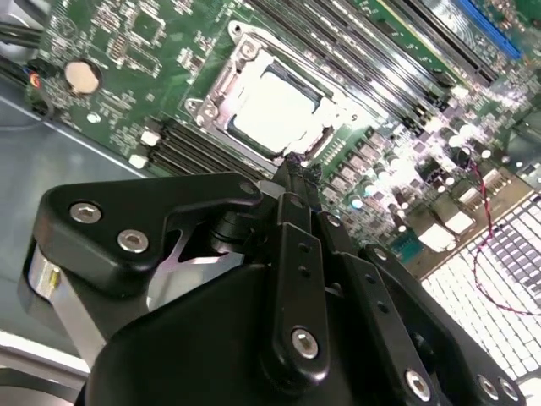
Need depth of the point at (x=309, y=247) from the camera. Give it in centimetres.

9.3 cm.

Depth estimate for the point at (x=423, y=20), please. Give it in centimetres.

18.9 cm.

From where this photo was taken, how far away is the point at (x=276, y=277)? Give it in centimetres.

7.8 cm.

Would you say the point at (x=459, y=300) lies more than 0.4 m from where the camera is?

Nope.

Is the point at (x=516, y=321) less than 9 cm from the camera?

Nope.

